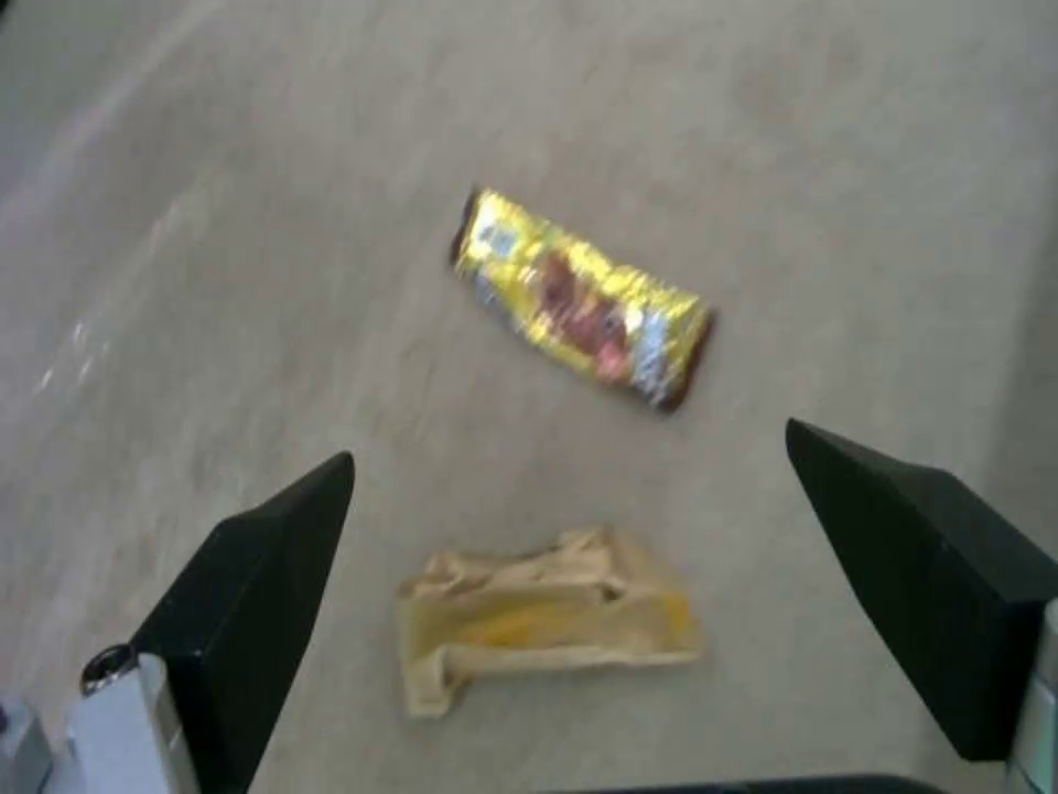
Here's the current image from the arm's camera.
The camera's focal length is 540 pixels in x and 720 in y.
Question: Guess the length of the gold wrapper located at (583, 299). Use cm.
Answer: 20 centimetres.

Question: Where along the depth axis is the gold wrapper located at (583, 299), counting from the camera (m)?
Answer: 0.42 metres.

